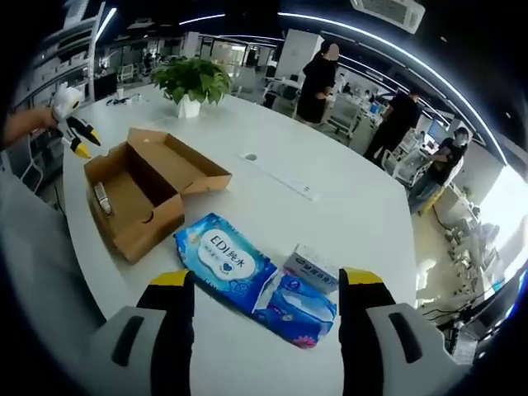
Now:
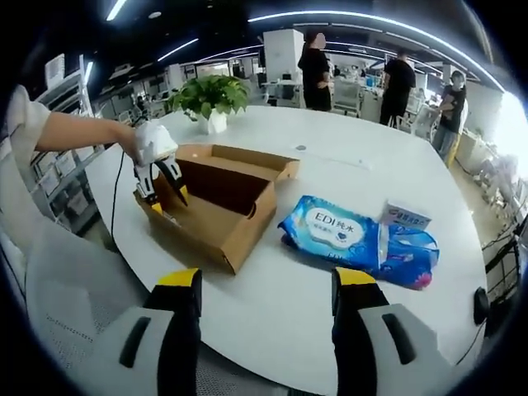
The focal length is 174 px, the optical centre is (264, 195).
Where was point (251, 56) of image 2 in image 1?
[270, 47]
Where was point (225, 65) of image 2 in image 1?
[243, 48]
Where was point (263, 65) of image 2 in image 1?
[276, 60]
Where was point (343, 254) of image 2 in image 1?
[220, 285]
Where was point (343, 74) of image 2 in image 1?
[352, 93]
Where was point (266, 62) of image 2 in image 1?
[280, 57]
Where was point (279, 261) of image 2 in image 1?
[168, 267]
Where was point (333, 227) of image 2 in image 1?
[223, 255]
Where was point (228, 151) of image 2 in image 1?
[177, 144]
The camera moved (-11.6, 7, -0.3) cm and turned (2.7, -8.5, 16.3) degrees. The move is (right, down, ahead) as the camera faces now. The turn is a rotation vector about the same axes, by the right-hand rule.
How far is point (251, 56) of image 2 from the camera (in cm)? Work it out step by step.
In image 1: (270, 47)
Lens distortion: too large to triangulate
Depth ~ 441.9 cm
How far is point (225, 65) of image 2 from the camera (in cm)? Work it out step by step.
In image 1: (243, 48)
Lens distortion: too large to triangulate
Depth ~ 472.2 cm
